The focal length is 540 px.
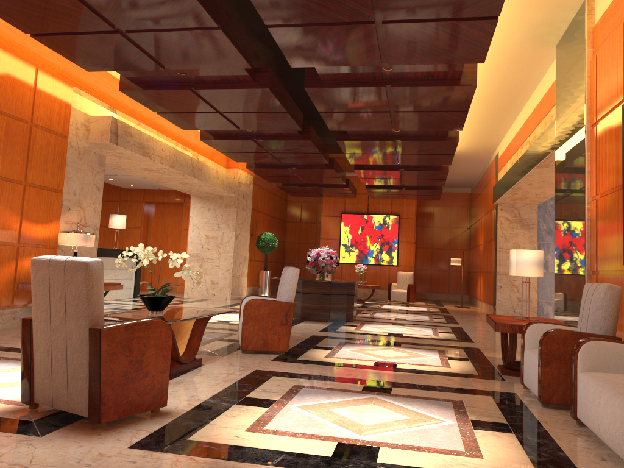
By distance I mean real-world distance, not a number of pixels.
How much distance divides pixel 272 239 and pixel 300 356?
415 inches

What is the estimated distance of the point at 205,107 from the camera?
26.7 feet

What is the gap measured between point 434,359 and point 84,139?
239 inches

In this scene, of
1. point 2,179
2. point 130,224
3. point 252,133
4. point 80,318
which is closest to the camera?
point 80,318

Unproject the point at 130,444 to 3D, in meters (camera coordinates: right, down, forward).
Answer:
(-0.95, 1.22, 2.84)

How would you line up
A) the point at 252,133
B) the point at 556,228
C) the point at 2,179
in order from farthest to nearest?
the point at 252,133 → the point at 556,228 → the point at 2,179

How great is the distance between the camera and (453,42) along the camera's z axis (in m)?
5.40

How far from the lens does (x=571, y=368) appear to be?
12.2ft

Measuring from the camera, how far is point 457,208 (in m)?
20.0

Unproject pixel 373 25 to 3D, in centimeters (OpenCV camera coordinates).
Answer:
(59, -177, 511)

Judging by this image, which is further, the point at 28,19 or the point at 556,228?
the point at 556,228

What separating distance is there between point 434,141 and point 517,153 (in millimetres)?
2247

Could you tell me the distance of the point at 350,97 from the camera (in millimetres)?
7298

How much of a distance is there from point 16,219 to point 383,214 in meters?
12.9

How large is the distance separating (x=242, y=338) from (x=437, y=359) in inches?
87.7

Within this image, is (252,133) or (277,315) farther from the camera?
(252,133)

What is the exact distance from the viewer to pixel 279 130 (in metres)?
9.71

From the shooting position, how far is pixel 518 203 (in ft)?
42.6

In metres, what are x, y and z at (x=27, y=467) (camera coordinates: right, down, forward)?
(-1.30, 1.17, 2.47)

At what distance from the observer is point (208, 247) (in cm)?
1438

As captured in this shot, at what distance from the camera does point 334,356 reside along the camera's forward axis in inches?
235

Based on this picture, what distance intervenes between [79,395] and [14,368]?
1.86 metres

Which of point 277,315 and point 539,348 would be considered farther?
point 277,315
